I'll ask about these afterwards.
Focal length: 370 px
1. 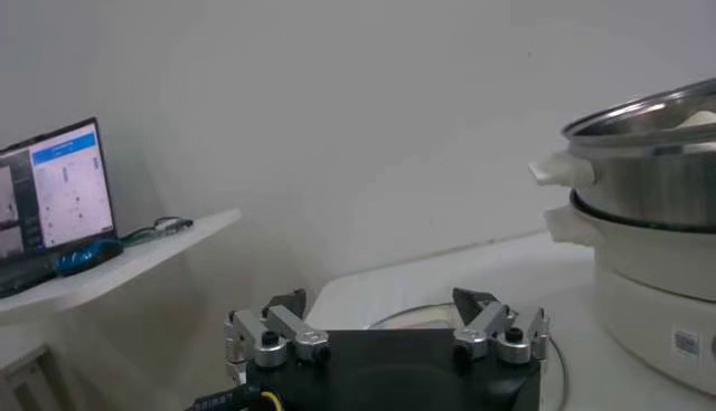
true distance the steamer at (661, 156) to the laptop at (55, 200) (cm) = 97.0
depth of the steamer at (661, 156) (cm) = 25.4
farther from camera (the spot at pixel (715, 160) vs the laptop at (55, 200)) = laptop at (55, 200)
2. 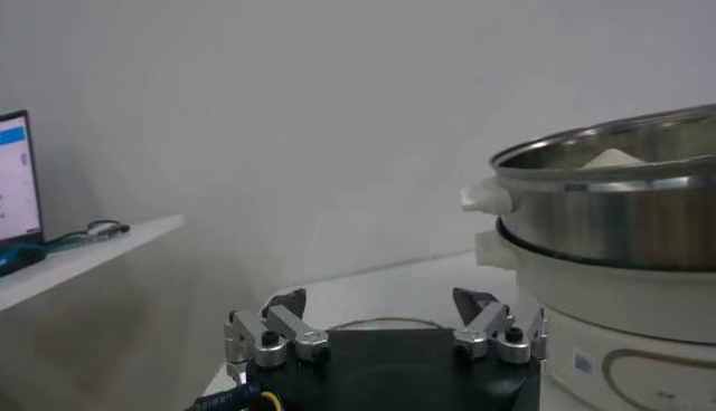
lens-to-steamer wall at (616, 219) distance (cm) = 25.4
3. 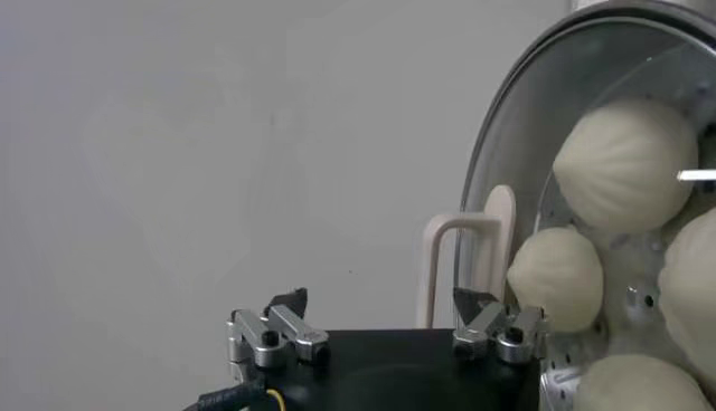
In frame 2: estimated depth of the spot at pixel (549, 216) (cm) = 29.7
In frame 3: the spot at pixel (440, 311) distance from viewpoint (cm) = 58.3
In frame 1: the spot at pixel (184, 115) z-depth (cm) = 78.9
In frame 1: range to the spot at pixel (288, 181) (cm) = 78.3
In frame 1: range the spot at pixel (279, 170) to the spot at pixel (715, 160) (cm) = 67.8
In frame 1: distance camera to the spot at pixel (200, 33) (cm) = 74.0
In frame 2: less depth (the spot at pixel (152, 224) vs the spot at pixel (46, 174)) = spot at pixel (152, 224)
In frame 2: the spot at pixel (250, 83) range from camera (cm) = 71.6
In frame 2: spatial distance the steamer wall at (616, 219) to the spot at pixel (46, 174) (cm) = 102.3
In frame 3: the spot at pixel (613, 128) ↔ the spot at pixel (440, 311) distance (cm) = 42.7
